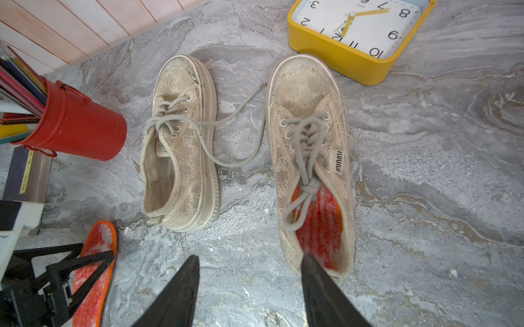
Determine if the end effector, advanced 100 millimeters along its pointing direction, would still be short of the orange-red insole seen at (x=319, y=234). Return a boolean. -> false
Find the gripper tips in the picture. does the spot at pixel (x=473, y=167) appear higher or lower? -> The spot at pixel (x=473, y=167) is higher in the picture.
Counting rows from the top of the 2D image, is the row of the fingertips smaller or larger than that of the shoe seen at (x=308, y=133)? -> The row number is larger for the fingertips.
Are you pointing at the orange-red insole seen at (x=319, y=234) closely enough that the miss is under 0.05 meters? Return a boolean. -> false
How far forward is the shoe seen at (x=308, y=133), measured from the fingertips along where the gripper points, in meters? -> About 0.120 meters, forward only.
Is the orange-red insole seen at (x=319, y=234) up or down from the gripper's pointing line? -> In the gripper frame, pointing straight at the orange-red insole seen at (x=319, y=234) requires the gripper to move down.
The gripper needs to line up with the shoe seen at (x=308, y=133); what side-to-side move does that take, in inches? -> Roughly 2.3 inches to the right for the shoe seen at (x=308, y=133).
